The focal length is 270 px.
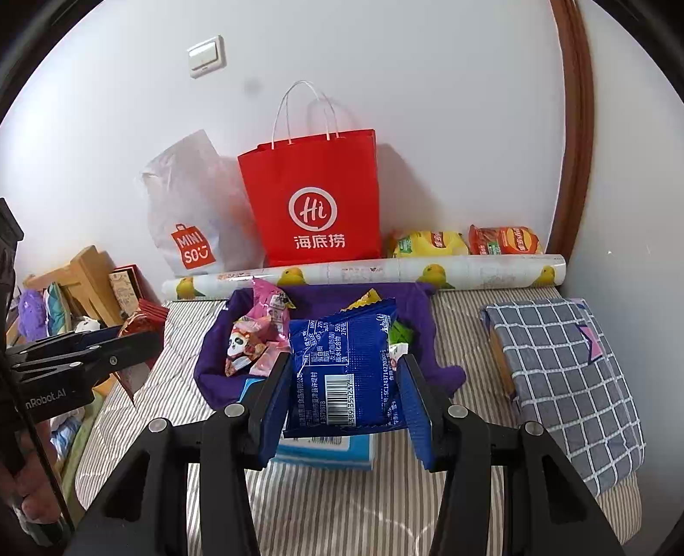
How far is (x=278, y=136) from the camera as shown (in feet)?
1.564

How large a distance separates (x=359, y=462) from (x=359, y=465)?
0.014 metres

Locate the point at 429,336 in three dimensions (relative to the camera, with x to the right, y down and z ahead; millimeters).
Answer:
(123, 81, 352)

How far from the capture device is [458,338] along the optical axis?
0.379 m

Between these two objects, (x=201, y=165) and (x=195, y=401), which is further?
(x=201, y=165)

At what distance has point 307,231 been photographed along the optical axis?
472mm

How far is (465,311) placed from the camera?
0.424m

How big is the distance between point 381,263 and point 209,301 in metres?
0.368

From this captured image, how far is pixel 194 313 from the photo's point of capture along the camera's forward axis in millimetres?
499

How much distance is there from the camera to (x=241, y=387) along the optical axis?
1.025 ft

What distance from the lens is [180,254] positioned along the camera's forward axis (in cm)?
49.2

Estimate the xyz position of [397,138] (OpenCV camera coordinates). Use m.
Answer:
(0.107, -0.278, 0.467)

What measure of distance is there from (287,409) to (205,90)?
2.028 feet

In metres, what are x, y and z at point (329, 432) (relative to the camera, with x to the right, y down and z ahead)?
(-0.006, 0.065, 0.098)

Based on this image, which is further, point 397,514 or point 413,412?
point 397,514

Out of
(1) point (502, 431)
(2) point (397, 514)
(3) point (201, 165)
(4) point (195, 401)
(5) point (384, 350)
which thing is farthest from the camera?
(3) point (201, 165)

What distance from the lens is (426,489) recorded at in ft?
0.688

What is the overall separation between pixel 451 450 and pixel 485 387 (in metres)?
0.309

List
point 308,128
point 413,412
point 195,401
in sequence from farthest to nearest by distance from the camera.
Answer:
point 308,128, point 195,401, point 413,412

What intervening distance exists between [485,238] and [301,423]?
21.17 inches

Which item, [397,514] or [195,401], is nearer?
[397,514]

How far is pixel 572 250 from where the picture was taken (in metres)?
0.482

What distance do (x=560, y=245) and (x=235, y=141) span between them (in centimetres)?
80.6
